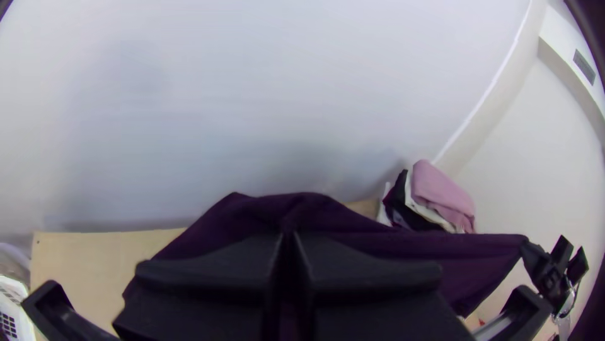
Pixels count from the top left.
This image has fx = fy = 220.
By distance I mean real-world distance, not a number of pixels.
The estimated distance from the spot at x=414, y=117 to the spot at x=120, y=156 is 27.6 inches.
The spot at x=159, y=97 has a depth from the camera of 10.5 inches.
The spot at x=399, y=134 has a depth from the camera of 21.8 inches.
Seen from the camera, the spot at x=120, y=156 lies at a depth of 12.1 inches.
